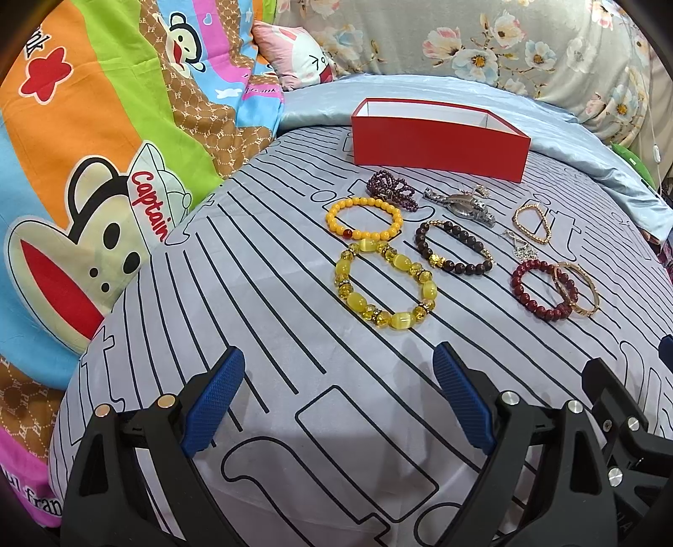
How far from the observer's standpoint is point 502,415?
0.202 ft

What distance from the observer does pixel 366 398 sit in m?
0.121

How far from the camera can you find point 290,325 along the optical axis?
0.156 meters

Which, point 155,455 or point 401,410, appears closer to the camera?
point 155,455

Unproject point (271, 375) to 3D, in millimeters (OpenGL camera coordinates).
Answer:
(-36, -57, -134)

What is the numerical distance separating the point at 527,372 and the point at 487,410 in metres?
0.084

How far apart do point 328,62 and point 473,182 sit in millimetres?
1062

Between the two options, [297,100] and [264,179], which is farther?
[297,100]

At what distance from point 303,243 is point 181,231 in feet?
0.485

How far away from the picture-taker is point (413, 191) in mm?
240

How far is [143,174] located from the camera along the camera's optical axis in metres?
0.206

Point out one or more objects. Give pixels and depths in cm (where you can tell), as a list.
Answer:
- small pink-and-white cushion (294, 55): 70.9 cm
- bright cartoon-monkey blanket (84, 147)

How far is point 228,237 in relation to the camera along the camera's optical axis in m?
0.224

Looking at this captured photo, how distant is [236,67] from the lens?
1.681ft

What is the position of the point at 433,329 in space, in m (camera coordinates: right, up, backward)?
(0.058, -0.034, -0.145)

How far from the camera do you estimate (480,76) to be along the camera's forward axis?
0.800 meters

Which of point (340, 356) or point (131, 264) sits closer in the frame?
point (340, 356)

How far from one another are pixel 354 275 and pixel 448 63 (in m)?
1.247
